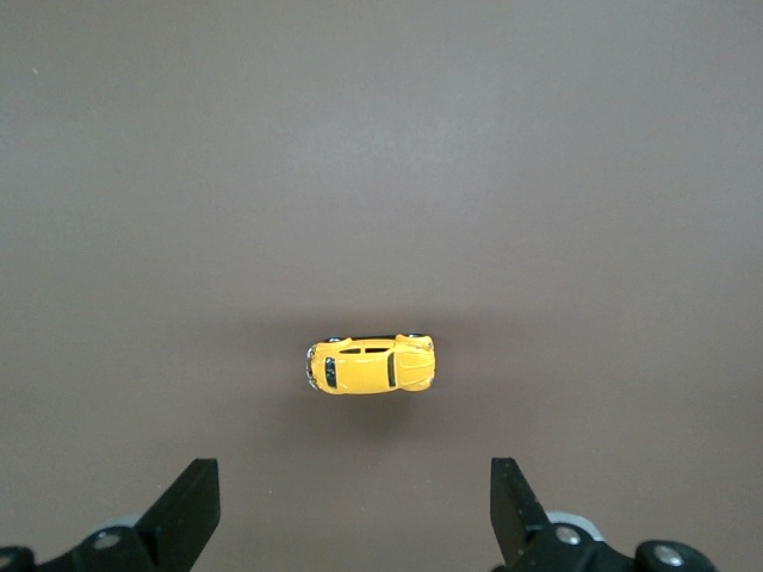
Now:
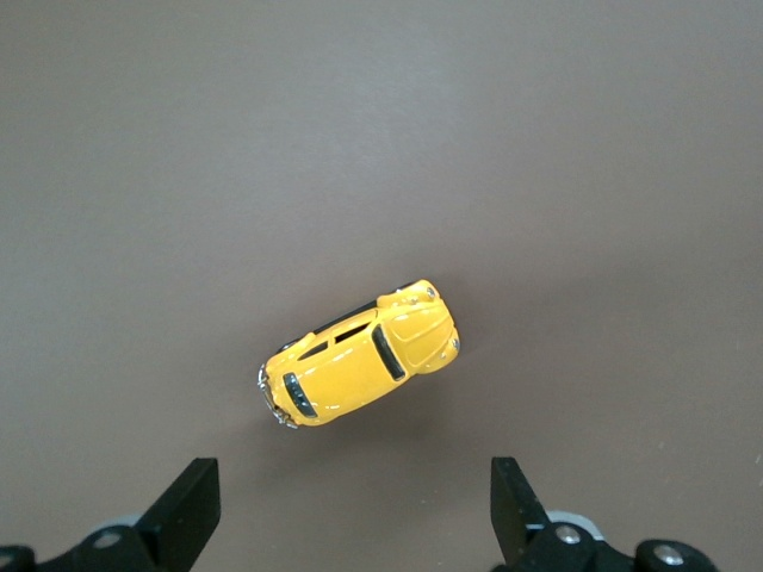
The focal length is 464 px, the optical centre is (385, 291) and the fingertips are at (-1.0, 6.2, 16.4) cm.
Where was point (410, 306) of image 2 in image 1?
[414, 349]
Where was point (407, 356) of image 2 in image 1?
[401, 376]
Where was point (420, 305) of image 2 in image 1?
[420, 350]
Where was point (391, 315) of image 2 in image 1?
[402, 349]
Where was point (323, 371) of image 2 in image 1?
[351, 364]
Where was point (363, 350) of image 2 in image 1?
[378, 363]
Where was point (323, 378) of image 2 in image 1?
[349, 368]
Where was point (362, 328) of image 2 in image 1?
[383, 350]
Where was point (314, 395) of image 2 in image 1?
[340, 375]
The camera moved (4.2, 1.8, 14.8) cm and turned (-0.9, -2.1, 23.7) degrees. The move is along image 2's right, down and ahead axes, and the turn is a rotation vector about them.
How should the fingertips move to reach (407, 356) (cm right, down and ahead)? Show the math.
Same point in image 1: (401, 376)
Lens distortion: small
With the camera's turn undone = (401, 376) rotated by (0.9, 2.1, -23.7) degrees = (449, 352)
Parallax in x = 449 - 407 = 42 px
Pixels from centre = 449 - 385 = 64 px
Depth = (focal length * move right - pixels from centre * move ahead) / parallax = (464 * 4.2 - 64 * 14.8) / 42 = (1948.8 - 947.2) / 42 = 1001.6 / 42 = 23.8 cm
Right of the camera = (x - centre x) * depth / focal length = (407 - 385) * 23.8 / 464 = 1.1 cm
Down from the camera = (y - centre y) * depth / focal length = (356 - 291) * 23.8 / 464 = 3.3 cm
From the fingertips = (right, down, depth) - fingertips = (1.1, 3.3, 23.8) - (-1.0, 6.2, 16.4) = (2.1, -2.9, 7.4) cm
Between the fingers? no
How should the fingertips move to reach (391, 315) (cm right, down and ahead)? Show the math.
Same point in image 1: (402, 349)
Lens distortion: small
With the camera's turn undone = (402, 349) rotated by (0.9, 2.1, -23.7) degrees = (439, 327)
Parallax in x = 439 - 391 = 48 px
Pixels from centre = 439 - 385 = 54 px
Depth = (focal length * move right - pixels from centre * move ahead) / parallax = (464 * 4.2 - 54 * 14.8) / 48 = (1948.8 - 799.2) / 48 = 1149.6 / 48 = 23.9 cm
Right of the camera = (x - centre x) * depth / focal length = (391 - 385) * 23.9 / 464 = 0.3 cm
Down from the camera = (y - centre y) * depth / focal length = (315 - 291) * 23.9 / 464 = 1.2 cm
From the fingertips = (right, down, depth) - fingertips = (0.3, 1.2, 23.9) - (-1.0, 6.2, 16.4) = (1.3, -5.0, 7.5) cm
Between the fingers? no
